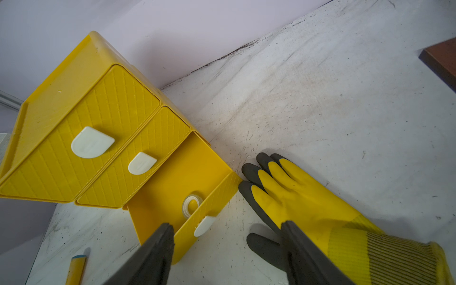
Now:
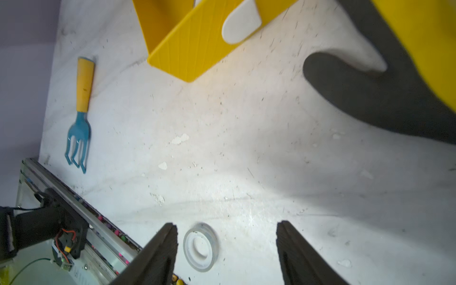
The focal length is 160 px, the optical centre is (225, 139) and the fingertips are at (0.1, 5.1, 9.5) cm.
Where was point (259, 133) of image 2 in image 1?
out of view
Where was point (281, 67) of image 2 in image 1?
[236, 239]
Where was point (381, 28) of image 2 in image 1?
[271, 224]
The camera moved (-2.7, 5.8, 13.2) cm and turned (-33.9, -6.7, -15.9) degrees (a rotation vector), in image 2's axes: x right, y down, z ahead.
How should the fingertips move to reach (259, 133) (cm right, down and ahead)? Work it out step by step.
Match in image 1: out of view, so can't triangulate
Depth by eye ≈ 17.4 cm
Right of the camera = (x − centre x) × depth / focal length = (259 − 225) × 17.4 / 160 = 3.7 cm
Down from the camera = (y − centre y) × depth / focal length = (133 − 139) × 17.4 / 160 = -0.7 cm
From the fingertips = (right, down, depth) − fingertips = (3.7, -0.7, 17.4) − (0.1, 5.1, 9.5) = (3.6, -5.8, 7.9) cm
Is that point where the fingertips would close? no
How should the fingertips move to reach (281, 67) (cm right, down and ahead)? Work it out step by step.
Match in image 1: (236, 239)
Lens distortion: small, but non-square pixels can throw off triangulation
Depth by eye ≈ 16.7 cm
Right of the camera ≈ 5.8 cm
Down from the camera ≈ -7.0 cm
From the fingertips = (right, down, depth) − fingertips = (5.8, -7.0, 16.7) − (0.1, 5.1, 9.5) = (5.7, -12.1, 7.2) cm
Is that point where the fingertips would close? no
